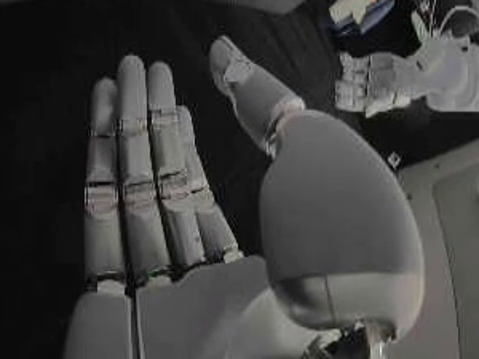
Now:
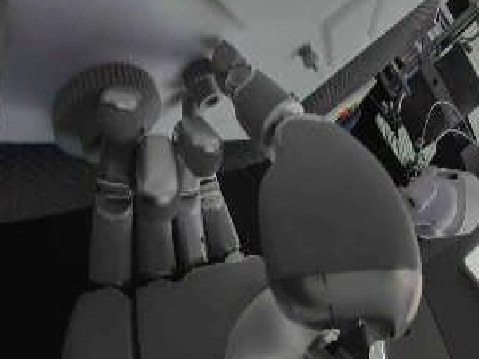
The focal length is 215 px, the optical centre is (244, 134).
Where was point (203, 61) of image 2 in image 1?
out of view
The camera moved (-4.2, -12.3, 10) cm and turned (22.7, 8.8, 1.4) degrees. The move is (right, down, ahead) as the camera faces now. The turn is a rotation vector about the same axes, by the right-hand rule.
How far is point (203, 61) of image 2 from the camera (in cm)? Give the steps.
Match in image 1: out of view, so can't triangulate
Depth ~ 12.3 cm
